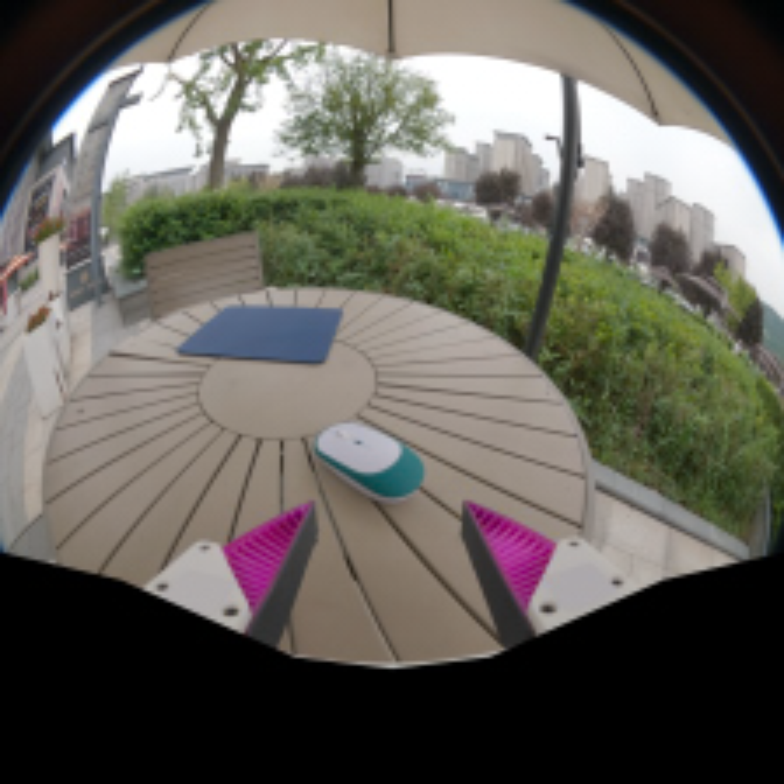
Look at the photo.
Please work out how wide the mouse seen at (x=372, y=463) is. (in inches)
2.0
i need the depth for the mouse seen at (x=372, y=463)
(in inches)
9.5
